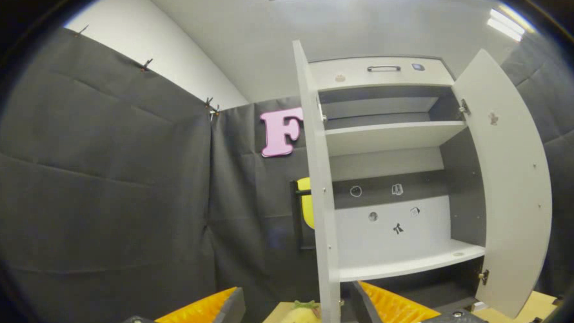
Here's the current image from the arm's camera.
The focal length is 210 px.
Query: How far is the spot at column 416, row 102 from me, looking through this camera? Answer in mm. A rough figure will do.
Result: 674 mm
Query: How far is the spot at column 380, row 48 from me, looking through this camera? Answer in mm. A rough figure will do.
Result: 1851 mm
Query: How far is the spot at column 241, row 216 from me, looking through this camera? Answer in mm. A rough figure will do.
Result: 1065 mm
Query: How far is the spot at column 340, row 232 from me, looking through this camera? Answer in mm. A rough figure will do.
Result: 730 mm
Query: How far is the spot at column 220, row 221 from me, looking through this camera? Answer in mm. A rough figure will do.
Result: 1065 mm
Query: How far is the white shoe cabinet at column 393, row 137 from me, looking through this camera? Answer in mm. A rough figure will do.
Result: 600 mm
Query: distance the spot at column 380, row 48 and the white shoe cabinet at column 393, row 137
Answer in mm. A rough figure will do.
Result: 2008 mm
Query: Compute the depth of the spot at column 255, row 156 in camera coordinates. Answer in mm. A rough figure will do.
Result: 1157 mm
